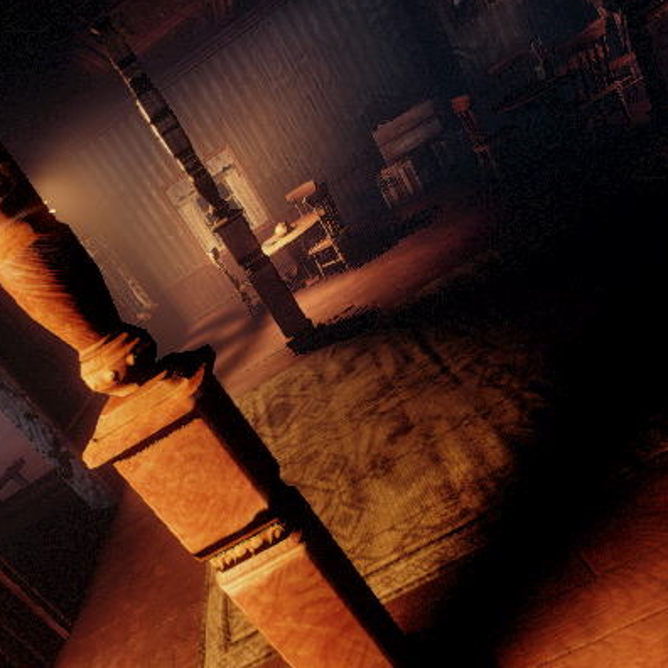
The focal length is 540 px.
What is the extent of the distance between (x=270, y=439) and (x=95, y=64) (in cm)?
541

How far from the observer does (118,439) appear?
1298 mm

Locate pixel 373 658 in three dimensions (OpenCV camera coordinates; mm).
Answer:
(123, 1053, 1694)

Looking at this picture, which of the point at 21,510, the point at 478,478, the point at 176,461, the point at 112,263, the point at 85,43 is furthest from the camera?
the point at 112,263

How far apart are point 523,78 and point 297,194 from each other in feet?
13.1

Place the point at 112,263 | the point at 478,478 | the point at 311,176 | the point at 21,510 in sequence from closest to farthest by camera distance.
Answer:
the point at 478,478 < the point at 21,510 < the point at 112,263 < the point at 311,176

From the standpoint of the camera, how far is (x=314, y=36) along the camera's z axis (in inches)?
384

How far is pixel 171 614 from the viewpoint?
3.27m

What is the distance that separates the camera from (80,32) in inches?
220

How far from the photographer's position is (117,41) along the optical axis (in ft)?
16.4

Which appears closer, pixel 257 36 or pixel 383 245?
pixel 383 245

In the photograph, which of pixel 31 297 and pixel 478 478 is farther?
pixel 478 478

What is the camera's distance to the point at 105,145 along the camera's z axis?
384 inches

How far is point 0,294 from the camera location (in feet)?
17.7

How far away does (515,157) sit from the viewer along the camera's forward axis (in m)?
7.96

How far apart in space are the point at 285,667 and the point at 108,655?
58.3 inches

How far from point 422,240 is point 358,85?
4.36 m

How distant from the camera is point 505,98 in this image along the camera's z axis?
7914mm

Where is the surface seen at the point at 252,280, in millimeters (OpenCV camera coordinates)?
(-903, -555, 5796)

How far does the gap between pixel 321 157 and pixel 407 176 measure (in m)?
1.91

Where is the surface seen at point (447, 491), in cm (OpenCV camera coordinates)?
(61, 87, 296)

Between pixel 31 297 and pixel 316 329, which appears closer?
pixel 31 297

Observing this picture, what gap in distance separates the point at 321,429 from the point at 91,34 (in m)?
4.96
